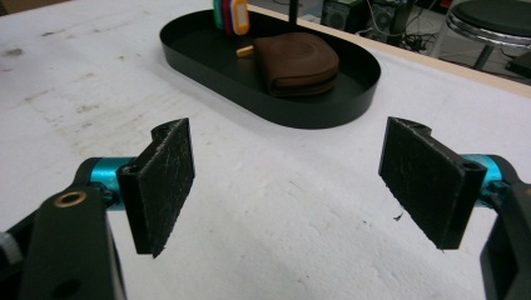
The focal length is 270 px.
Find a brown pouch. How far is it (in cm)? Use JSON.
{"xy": [297, 59], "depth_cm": 30.0}
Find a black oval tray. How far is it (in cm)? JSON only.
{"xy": [199, 49], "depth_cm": 38.3}
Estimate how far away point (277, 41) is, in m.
0.335
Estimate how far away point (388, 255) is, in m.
0.174
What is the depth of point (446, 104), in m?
0.290
